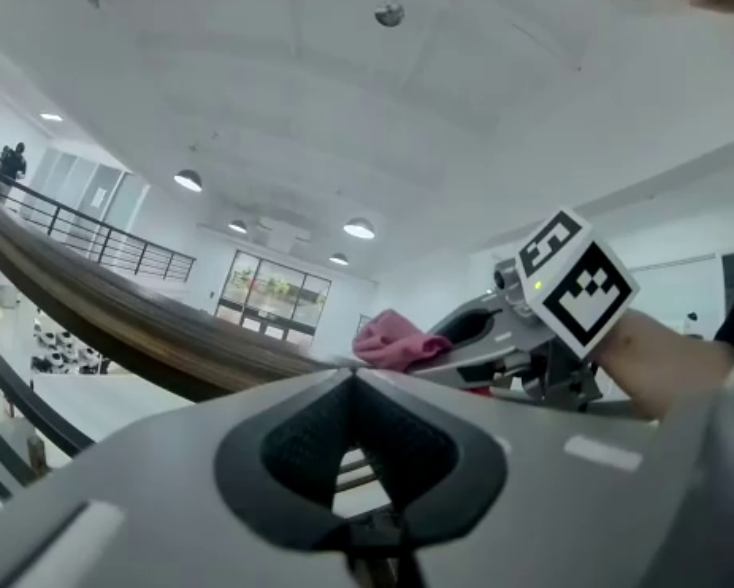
The surface at column 517, row 121 and the surface at column 439, row 251: which of them is farther from the lens?
A: the surface at column 439, row 251
B: the surface at column 517, row 121
-> A
Roughly how much farther back than the surface at column 501, row 238 is the surface at column 278, row 103?
A: 37 centimeters
B: 66 centimeters
C: 118 centimeters
-> A
Farther one, the surface at column 536, row 72 or the surface at column 172, row 129?
A: the surface at column 172, row 129
B: the surface at column 536, row 72
-> A
